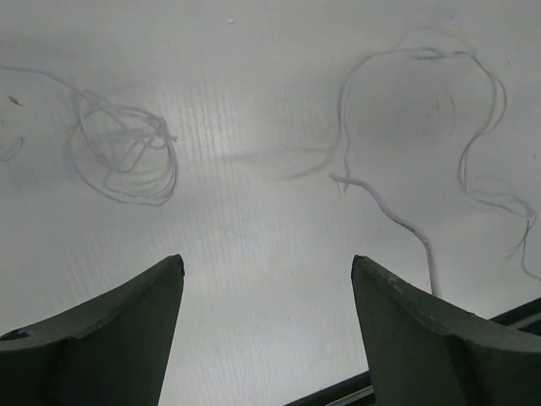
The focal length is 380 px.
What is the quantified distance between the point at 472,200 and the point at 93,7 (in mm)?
338

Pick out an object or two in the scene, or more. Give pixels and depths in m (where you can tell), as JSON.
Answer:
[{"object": "longer curly strand", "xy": [472, 139]}, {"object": "small coil", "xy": [120, 155], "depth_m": 0.230}]

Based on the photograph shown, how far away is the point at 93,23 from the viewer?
21.3cm

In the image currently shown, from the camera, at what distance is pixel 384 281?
4.37 inches

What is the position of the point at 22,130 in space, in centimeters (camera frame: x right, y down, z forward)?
(-13.8, -4.0, 20.9)

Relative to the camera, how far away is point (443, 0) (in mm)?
297

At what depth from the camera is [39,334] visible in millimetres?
72

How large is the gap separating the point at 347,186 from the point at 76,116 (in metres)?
0.193

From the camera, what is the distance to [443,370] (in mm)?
71

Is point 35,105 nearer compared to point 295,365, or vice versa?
point 35,105

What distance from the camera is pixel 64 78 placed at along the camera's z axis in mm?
212

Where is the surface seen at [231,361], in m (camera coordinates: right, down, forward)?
(-0.030, 0.124, 0.289)

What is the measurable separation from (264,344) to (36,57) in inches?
9.64

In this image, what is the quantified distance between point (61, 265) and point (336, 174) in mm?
199

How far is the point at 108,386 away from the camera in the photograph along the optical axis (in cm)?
8.2

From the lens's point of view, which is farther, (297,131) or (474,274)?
(474,274)

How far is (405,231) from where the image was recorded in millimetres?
329

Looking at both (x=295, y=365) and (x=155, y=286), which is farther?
(x=295, y=365)
